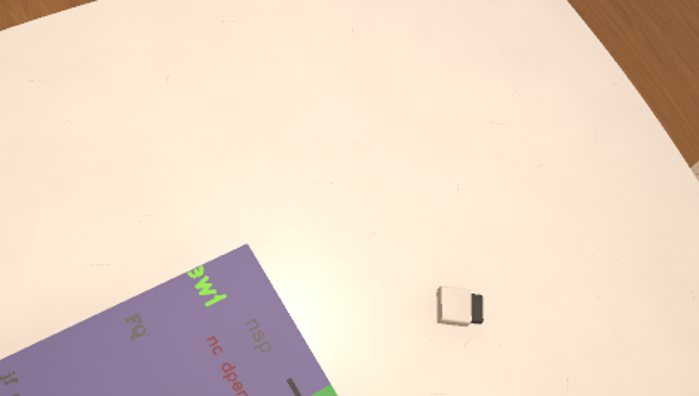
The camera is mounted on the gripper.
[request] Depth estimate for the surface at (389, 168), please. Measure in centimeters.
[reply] The surface at (389, 168) sits about 43.6 cm away.
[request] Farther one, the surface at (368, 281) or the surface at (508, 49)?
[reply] the surface at (508, 49)
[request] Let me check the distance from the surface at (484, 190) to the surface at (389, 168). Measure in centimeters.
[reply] Somewhere around 7.1 cm.
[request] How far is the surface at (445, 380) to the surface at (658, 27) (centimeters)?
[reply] That's roughly 188.0 cm.
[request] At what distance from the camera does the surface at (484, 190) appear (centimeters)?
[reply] Maybe 44.8 cm.
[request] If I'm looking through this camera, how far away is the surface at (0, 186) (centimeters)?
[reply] 36.1 cm or so.
